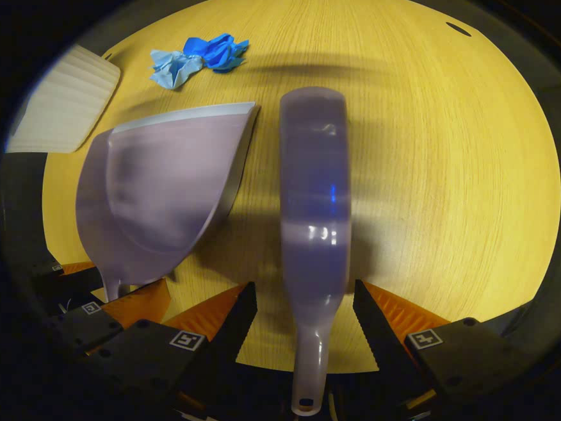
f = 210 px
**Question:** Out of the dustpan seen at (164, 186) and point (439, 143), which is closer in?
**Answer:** point (439, 143)

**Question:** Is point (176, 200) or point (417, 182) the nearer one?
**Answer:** point (417, 182)

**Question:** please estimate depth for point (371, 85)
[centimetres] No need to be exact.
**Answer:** 13

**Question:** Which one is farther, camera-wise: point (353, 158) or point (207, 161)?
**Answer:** point (207, 161)

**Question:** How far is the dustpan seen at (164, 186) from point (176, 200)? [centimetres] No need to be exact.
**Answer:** 2

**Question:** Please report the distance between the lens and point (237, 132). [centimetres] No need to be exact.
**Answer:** 16

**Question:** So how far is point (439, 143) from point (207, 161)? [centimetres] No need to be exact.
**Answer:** 19

